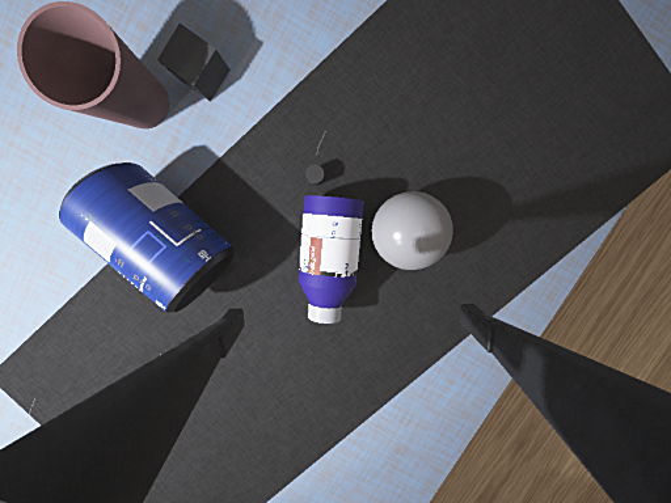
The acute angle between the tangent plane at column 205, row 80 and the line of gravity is 1°.
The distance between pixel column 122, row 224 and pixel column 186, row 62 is 139 mm.
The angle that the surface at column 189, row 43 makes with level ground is 0°.
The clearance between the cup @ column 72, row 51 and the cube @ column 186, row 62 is 11 mm.
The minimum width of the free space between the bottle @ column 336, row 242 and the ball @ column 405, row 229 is 9 mm.
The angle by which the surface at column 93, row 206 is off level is 7°.
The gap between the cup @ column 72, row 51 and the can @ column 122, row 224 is 33 mm.
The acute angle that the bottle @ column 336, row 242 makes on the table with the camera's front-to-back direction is 9°.
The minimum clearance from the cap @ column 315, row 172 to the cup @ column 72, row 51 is 136 mm.
